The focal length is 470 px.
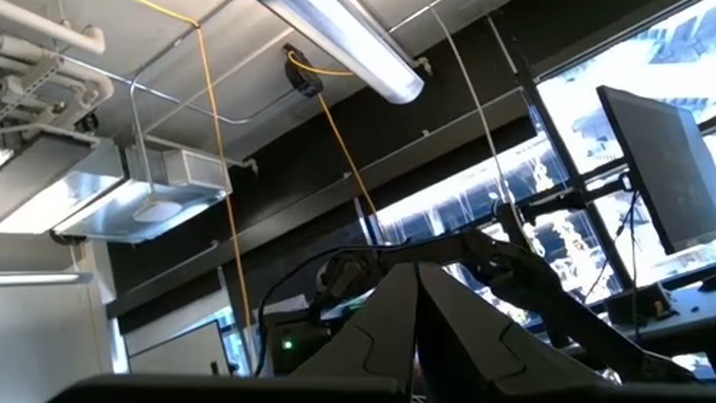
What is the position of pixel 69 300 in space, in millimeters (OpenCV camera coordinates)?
(-2293, 784, 3673)

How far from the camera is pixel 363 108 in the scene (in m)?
3.23

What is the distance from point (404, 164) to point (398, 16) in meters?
0.92

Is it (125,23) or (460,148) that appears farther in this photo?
(460,148)

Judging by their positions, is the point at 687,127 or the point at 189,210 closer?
the point at 687,127

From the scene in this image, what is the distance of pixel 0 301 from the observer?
10.932 feet

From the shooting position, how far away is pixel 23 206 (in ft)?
8.79

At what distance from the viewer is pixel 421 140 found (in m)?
3.05

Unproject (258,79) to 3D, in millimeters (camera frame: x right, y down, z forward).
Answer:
(-611, -744, 2856)

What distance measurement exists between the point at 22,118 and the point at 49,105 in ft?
0.45

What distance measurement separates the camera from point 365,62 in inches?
84.90

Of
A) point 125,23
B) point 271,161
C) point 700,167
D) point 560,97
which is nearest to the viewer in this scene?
point 700,167

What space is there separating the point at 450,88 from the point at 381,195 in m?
0.85

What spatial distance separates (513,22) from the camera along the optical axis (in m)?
2.90

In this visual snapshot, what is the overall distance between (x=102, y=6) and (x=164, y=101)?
0.73 m

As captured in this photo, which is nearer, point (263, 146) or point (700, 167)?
point (700, 167)

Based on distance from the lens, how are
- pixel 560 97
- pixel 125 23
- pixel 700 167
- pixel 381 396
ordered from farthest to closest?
1. pixel 560 97
2. pixel 125 23
3. pixel 700 167
4. pixel 381 396

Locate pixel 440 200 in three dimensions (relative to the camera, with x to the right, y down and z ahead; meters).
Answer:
(0.556, -0.005, 3.131)

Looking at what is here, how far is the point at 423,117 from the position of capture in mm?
3067

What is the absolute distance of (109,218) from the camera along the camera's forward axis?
3068 millimetres

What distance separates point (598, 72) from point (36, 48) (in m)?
3.01

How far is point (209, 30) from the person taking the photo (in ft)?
7.94

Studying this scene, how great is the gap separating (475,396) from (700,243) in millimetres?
1196
